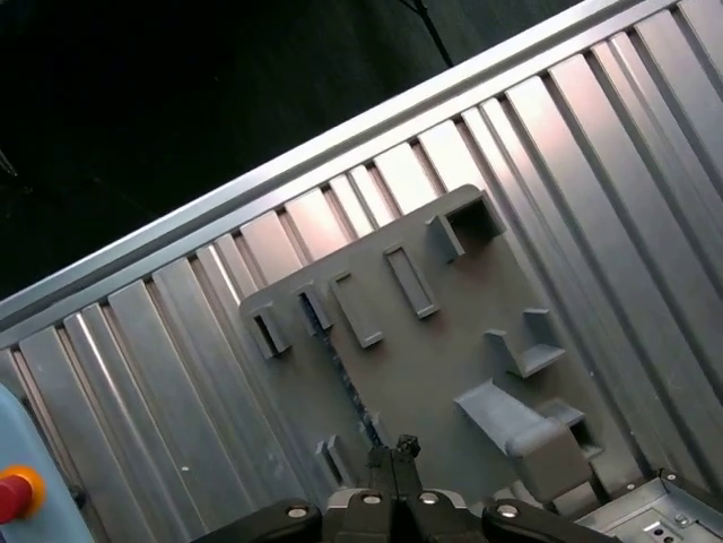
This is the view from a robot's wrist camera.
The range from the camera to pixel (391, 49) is 121.2 cm.
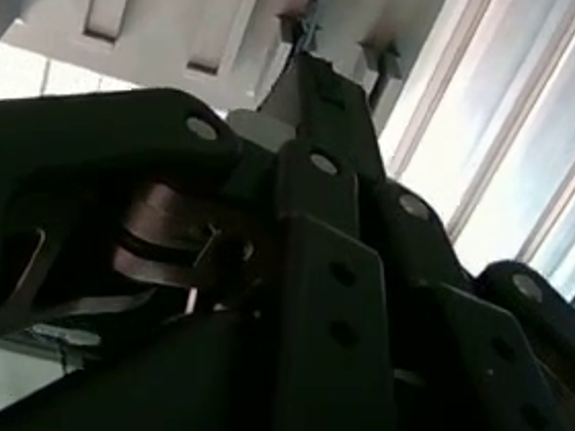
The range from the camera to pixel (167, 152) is 10.8 cm.
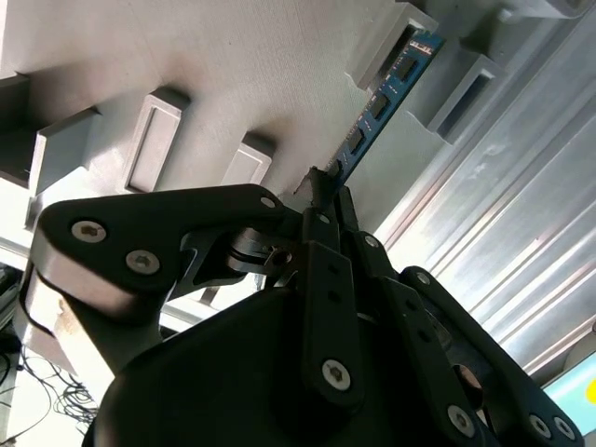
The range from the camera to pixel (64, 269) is 7.0 cm.
